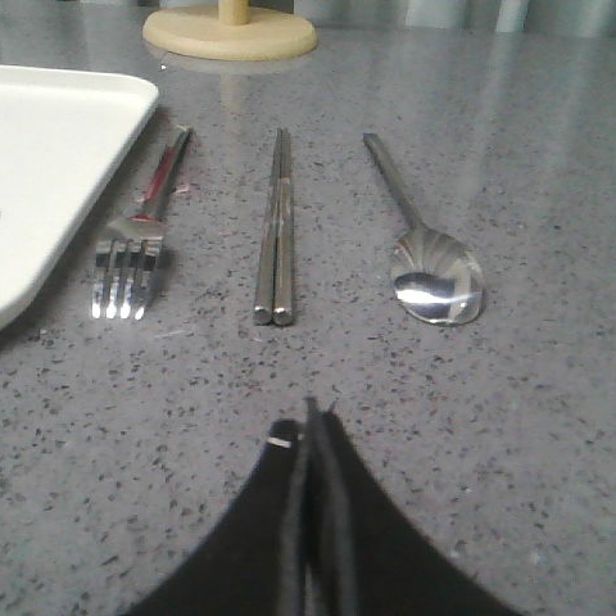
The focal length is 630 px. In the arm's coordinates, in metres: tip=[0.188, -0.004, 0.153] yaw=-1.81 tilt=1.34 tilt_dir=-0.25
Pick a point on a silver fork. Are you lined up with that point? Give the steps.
Silver fork: pixel (131, 240)
Going straight down, the gripper lands at: (311, 609)
Offset right in the picture ≈ -0.067 m
Offset up in the picture ≈ 0.134 m
Picture right, in the arm's axes = (cos(yaw), sin(yaw)) = (cos(-1.81), sin(-1.81)) = (-0.237, -0.972)
Picture up, in the arm's axes = (-sin(yaw), cos(yaw)) = (0.972, -0.237)
Move = offset right × picture right + offset up × picture up = -0.067 × (-0.237, -0.972) + 0.134 × (0.972, -0.237) = (0.146, 0.033) m
Target = tip + move = (0.188, -0.004) + (0.146, 0.033) = (0.334, 0.029) m
Distance to move = √(0.146² + 0.033²) = 0.150 m
Lined up (within 0.02 m)? 0.150 ≥ 0.02, so no
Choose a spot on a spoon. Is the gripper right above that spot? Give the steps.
Spoon: pixel (436, 275)
Going straight down, the gripper lands at: (311, 609)
Offset right in the picture ≈ 0.053 m
Offset up in the picture ≈ 0.133 m
Picture right, in the arm's axes = (cos(yaw), sin(yaw)) = (cos(-1.81), sin(-1.81)) = (-0.237, -0.972)
Picture up, in the arm's axes = (-sin(yaw), cos(yaw)) = (0.972, -0.237)
Move = offset right × picture right + offset up × picture up = 0.053 × (-0.237, -0.972) + 0.133 × (0.972, -0.237) = (0.117, -0.083) m
Target = tip + move = (0.188, -0.004) + (0.117, -0.083) = (0.305, -0.087) m
Distance to move = √(0.117² + (-0.083)²) = 0.143 m
Lined up (within 0.02 m)? 0.143 ≥ 0.02, so no
